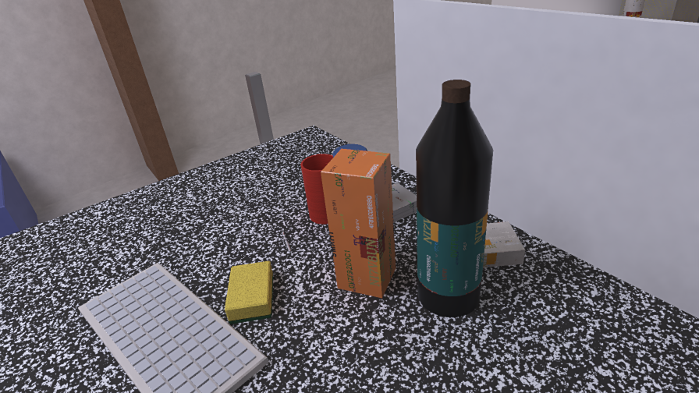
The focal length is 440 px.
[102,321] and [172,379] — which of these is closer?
[172,379]

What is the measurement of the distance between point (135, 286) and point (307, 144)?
555mm

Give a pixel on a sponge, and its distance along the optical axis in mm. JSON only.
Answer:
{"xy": [250, 292], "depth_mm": 634}

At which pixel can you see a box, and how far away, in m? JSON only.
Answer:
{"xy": [360, 220], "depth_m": 0.578}

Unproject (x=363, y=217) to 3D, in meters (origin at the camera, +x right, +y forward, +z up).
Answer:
(0.019, 0.574, -0.028)

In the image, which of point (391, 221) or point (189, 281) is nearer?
point (391, 221)

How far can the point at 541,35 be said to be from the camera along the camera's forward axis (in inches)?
36.28

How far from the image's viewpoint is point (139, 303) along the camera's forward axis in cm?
66.0

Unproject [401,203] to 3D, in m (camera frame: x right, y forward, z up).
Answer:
(0.094, 0.802, -0.012)

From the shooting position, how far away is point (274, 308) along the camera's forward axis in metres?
0.645

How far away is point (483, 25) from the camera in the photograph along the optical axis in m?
1.026

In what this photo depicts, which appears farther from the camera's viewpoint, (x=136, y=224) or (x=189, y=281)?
(x=136, y=224)

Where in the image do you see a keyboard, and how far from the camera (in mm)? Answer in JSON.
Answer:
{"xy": [170, 337], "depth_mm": 599}

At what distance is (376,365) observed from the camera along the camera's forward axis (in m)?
0.547

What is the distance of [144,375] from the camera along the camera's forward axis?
546 mm

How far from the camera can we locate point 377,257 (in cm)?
60.2

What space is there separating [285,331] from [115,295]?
28.4 cm

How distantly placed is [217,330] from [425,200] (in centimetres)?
33.1

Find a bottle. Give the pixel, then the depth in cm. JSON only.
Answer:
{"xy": [452, 205], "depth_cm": 50.4}

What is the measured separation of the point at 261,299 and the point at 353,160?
9.27 inches

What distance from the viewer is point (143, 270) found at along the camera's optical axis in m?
0.725
